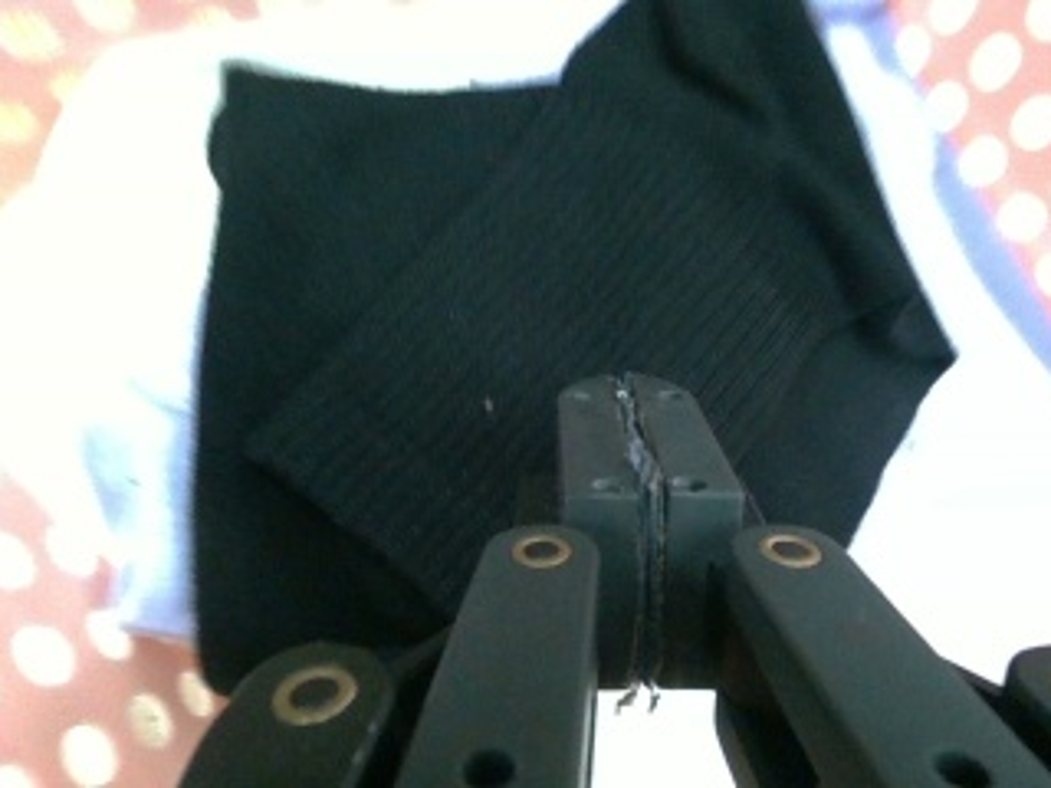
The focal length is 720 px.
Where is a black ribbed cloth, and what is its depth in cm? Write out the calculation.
Location: (487, 247)
Edges: (200, 386), (887, 221)
Size in the image = sqrt((887 - 200)**2 + (386 - 221)**2) = 707 px
True size ~ 14.5 cm
Depth = focal length * true size / size in the image = 720 * 14.5 / 707 = 14.8 cm
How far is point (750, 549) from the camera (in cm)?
7.2
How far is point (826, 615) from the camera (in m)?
0.061
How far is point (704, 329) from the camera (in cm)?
13.8
